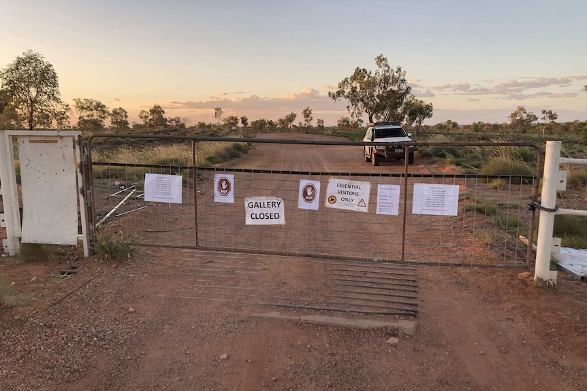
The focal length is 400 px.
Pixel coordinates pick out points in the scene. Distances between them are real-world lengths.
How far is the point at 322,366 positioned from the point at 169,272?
3.00 m

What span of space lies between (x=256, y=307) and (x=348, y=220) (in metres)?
4.56

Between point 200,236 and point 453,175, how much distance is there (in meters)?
4.65

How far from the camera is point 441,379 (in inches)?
134

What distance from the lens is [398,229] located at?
27.2ft

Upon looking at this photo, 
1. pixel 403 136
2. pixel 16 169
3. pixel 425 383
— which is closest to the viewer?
pixel 425 383

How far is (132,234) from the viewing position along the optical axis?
22.9 ft

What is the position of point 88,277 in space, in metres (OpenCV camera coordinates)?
(-2.81, 1.13, 5.47)

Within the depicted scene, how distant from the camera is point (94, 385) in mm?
3340

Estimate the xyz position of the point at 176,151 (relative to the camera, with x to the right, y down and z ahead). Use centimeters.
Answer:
(-623, -232, 2131)

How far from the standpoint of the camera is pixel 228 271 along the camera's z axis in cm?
580

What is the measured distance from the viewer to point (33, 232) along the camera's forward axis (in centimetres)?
600

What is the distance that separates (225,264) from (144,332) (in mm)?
2066

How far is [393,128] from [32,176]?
17188 millimetres

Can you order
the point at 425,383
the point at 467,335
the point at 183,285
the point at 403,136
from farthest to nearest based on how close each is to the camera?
the point at 403,136 > the point at 183,285 > the point at 467,335 > the point at 425,383

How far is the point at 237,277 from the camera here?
5559 millimetres

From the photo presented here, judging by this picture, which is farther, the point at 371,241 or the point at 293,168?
the point at 293,168

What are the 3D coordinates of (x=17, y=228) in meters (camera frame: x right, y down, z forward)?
(-4.19, 0.50, 6.06)

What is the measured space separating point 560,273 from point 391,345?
3.40 m

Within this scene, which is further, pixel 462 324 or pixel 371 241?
pixel 371 241

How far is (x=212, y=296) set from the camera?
4953 millimetres

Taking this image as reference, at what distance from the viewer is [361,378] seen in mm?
3412
